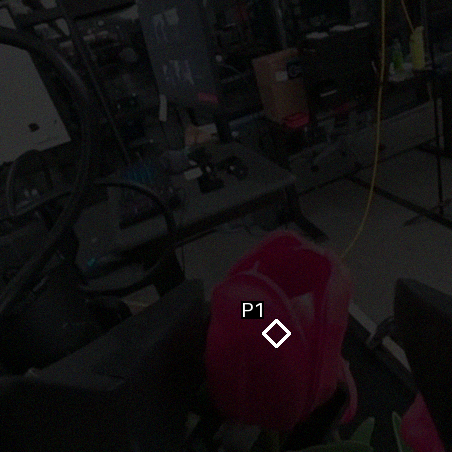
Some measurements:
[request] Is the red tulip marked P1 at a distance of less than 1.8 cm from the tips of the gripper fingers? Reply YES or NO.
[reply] NO.
